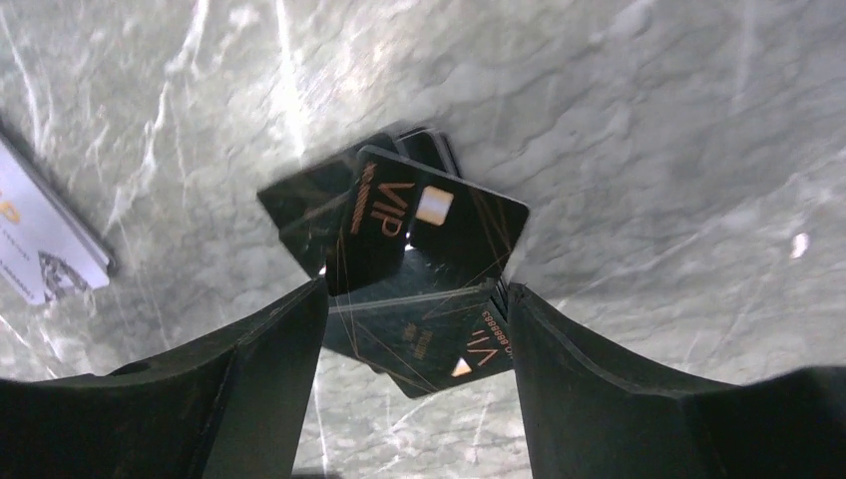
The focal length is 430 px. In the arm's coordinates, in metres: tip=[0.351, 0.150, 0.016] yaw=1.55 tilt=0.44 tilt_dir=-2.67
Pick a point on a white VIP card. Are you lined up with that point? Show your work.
White VIP card: at (51, 268)
Going straight down, the gripper lands at: (414, 291)
Error right in the picture ≈ -0.158 m
Error up in the picture ≈ -0.010 m (measured in the arm's xy plane; from this camera angle, the point appears above the landing spot)
Picture right, in the arm's axes = (cos(yaw), sin(yaw)) = (cos(1.55), sin(1.55)) = (0.021, 1.000)
Picture up, in the arm's axes = (-sin(yaw), cos(yaw)) = (-1.000, 0.021)
Move = error right · picture right + error up · picture up = -0.158 · (0.021, 1.000) + (-0.010) · (-1.000, 0.021) = (0.007, -0.158) m
Target = tip + move = (0.351, 0.150) + (0.007, -0.158) = (0.358, -0.008) m
Distance to move = √(0.007² + (-0.158)²) = 0.158 m
Lined up (within 0.02 m)? 0.158 ≥ 0.02, so no
